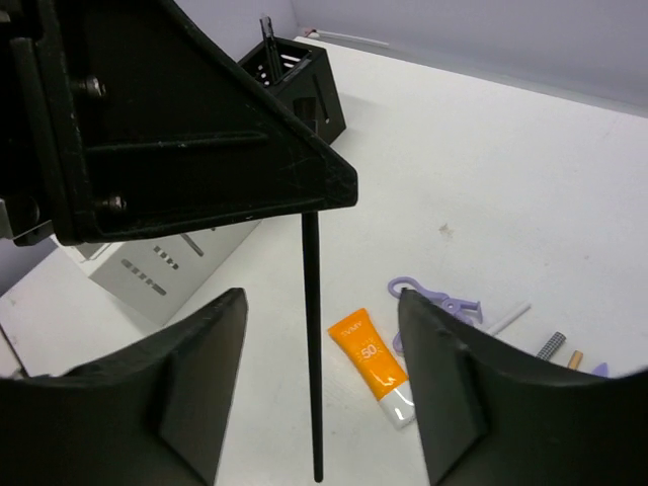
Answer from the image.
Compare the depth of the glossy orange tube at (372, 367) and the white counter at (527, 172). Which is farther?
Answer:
the white counter
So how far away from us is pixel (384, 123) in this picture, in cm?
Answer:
57.9 centimetres
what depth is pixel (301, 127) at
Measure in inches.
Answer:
4.6 inches
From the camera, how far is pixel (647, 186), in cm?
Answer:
41.8 centimetres
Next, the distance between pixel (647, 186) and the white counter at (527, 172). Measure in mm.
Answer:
117 millimetres
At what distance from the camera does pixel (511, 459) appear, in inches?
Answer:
2.4 inches
